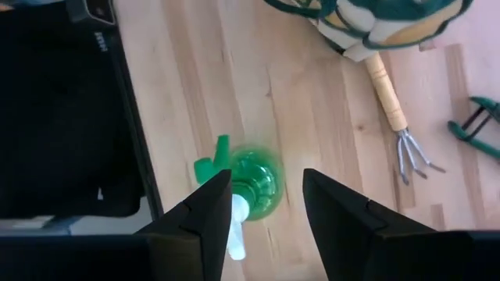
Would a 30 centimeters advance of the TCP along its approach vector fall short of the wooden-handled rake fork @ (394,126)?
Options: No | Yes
No
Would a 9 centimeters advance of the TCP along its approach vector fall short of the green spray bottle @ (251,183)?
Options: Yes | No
Yes
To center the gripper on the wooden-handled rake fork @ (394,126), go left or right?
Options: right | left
right
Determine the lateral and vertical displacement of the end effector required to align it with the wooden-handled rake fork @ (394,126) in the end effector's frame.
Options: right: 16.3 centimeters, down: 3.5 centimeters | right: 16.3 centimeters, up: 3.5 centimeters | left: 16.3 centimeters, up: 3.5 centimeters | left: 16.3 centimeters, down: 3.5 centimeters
right: 16.3 centimeters, down: 3.5 centimeters
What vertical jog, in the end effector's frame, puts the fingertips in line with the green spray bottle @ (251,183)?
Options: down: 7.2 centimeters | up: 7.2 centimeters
down: 7.2 centimeters
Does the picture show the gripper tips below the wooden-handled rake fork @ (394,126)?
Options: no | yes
yes
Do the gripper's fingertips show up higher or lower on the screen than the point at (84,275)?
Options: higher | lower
higher
